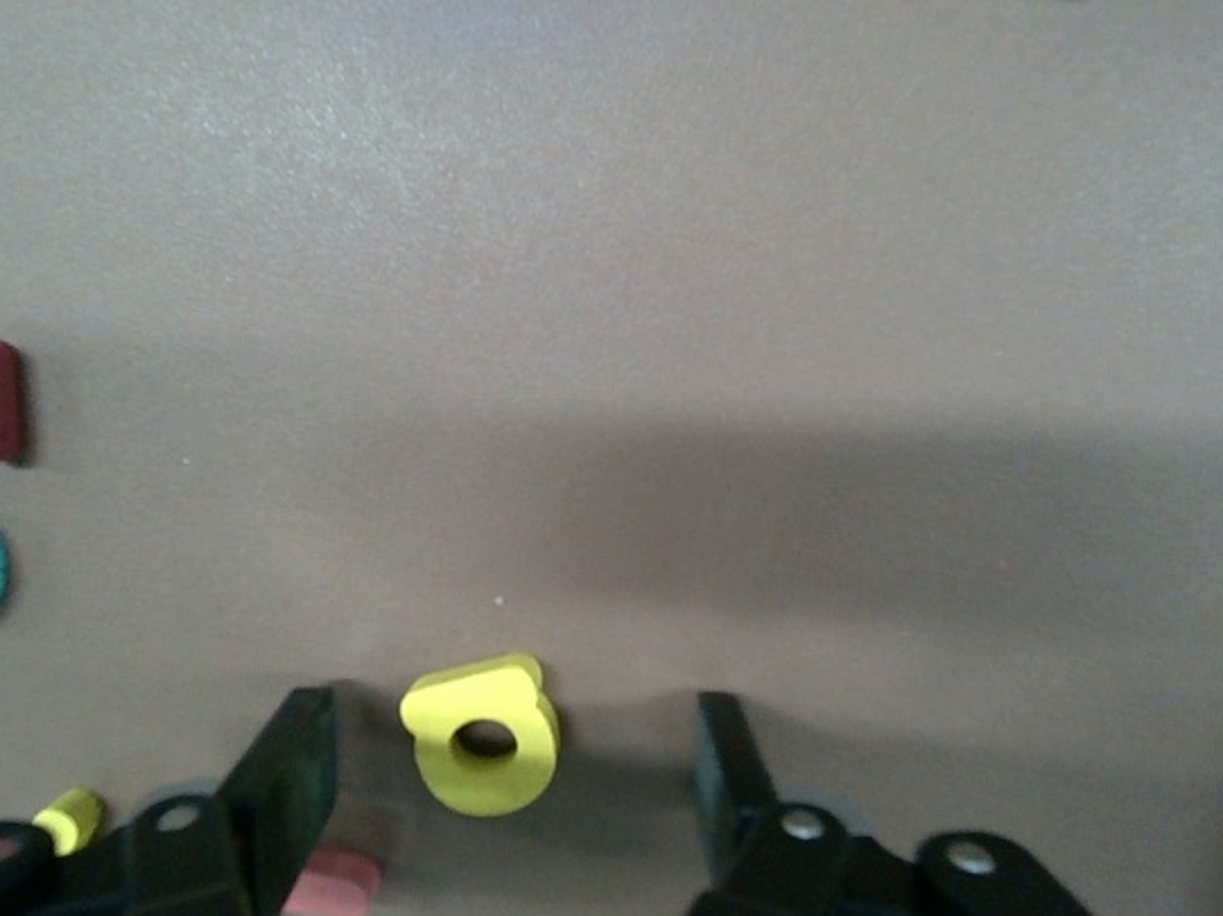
Do you know how wide the yellow letter is? -> 1.0 inches.
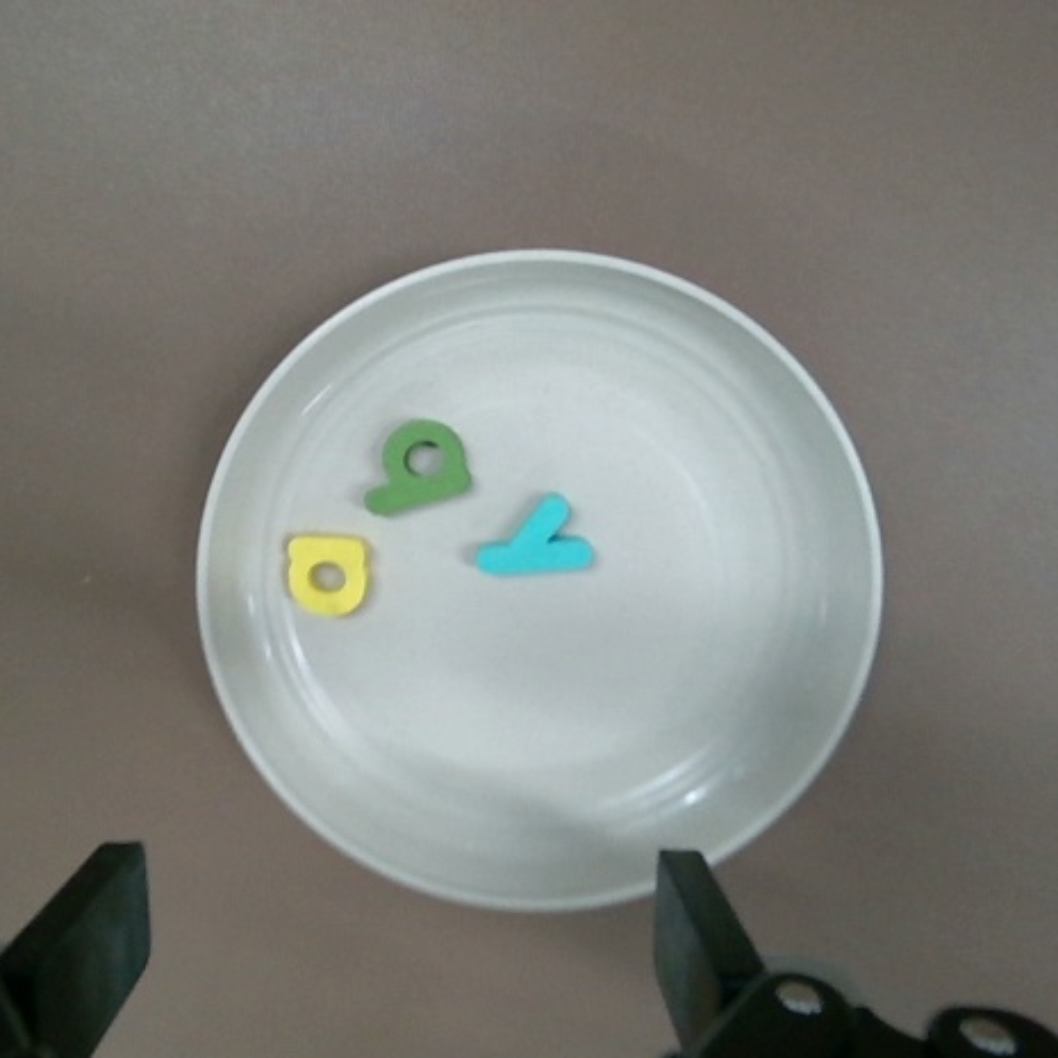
Do you know how wide the beige plate is? -> 7.8 inches.
